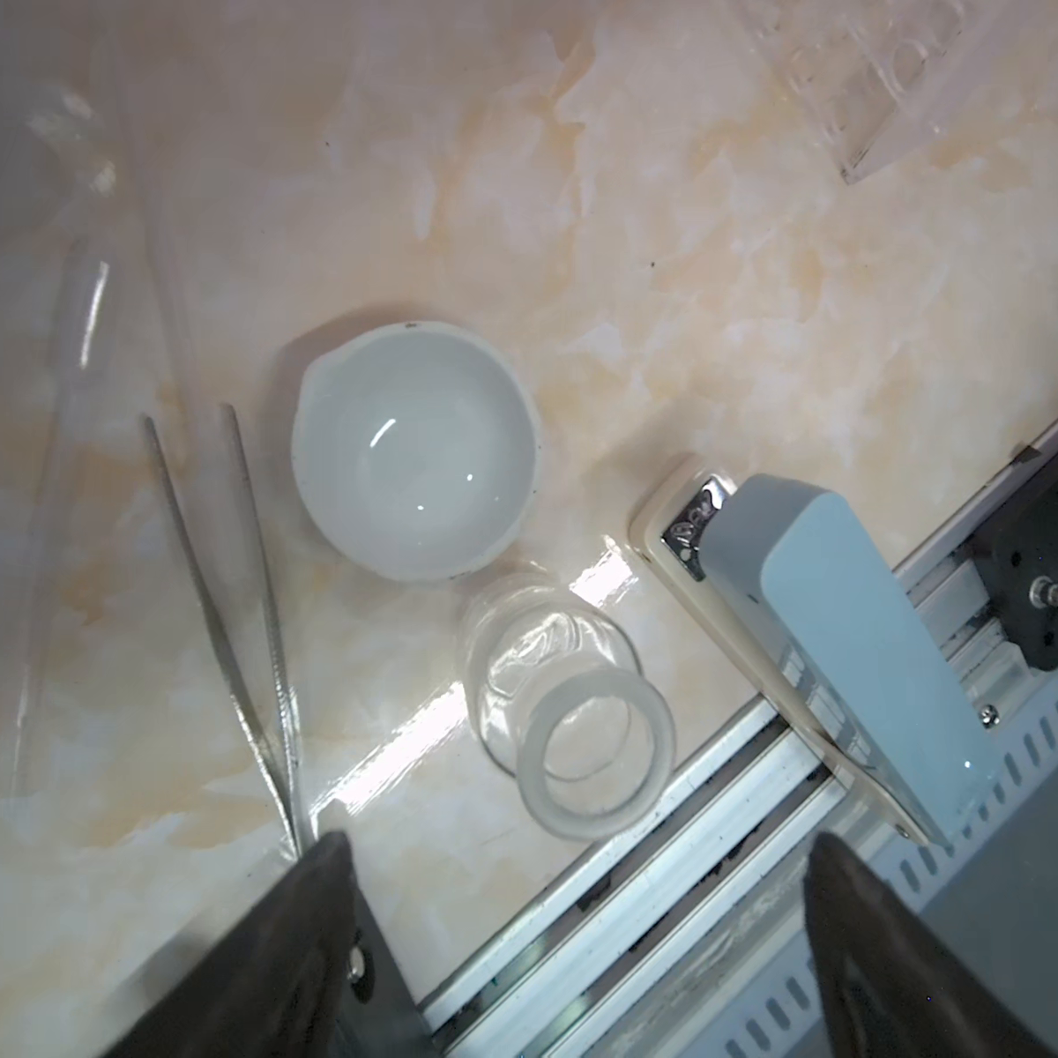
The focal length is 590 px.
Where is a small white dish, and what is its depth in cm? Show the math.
Location: (416, 435)
Edge pixels: (291, 451), (540, 451)
Apparent span = 540 − 291 = 249 px
Actual span ≈ 6.5 cm
Depth = focal length × actual span / apparent span = 590 × 6.5 / 249 = 15.4 cm
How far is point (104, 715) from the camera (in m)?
0.164
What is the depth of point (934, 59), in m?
0.216
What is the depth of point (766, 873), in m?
0.234
